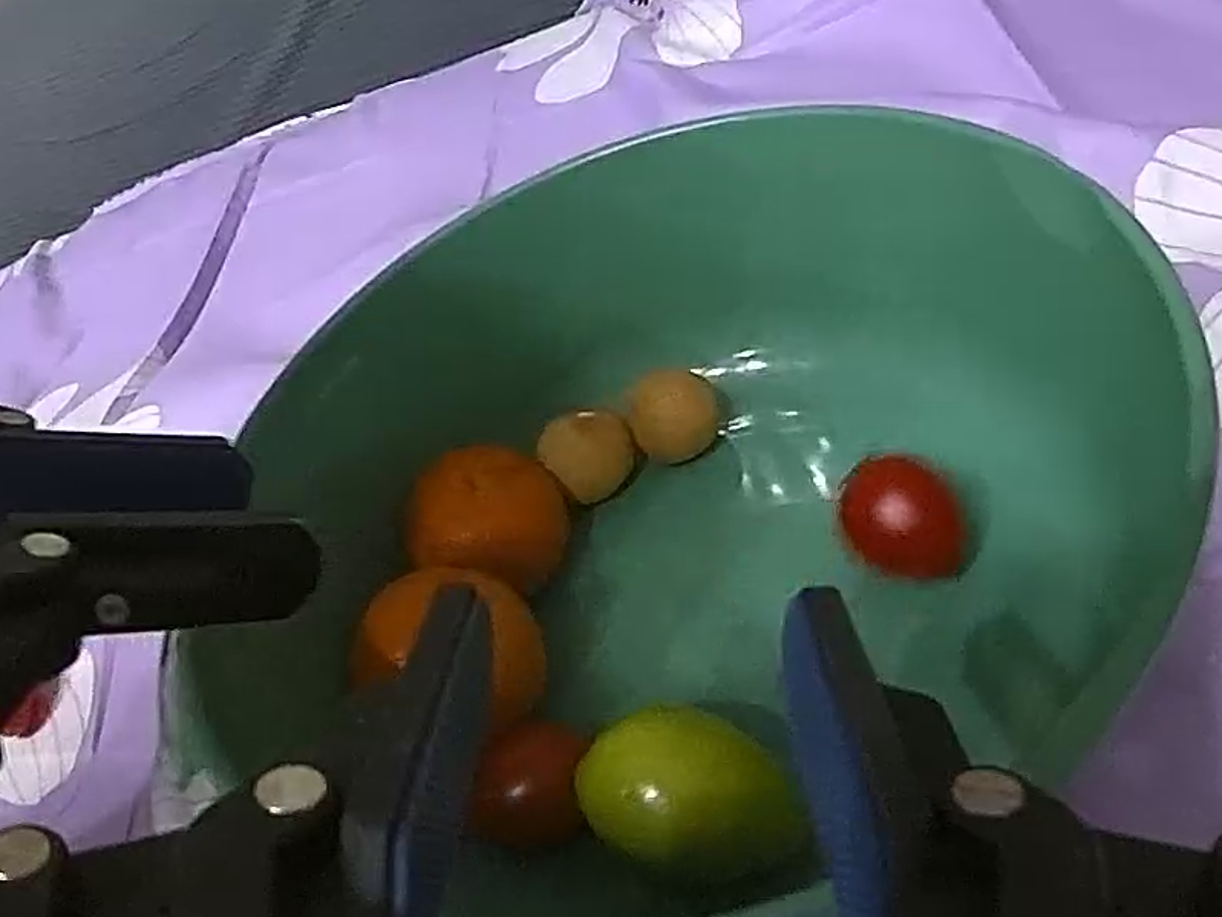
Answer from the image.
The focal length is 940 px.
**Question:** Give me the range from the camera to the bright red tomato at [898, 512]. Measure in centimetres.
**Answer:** 19.6 cm

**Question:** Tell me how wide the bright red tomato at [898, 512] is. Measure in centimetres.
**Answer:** 2.8 cm

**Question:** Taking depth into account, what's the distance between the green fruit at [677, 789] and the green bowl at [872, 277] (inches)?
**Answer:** 5.5 in

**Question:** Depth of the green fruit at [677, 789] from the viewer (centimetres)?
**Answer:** 15.9 cm

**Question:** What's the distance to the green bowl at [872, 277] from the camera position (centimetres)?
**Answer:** 24.0 cm

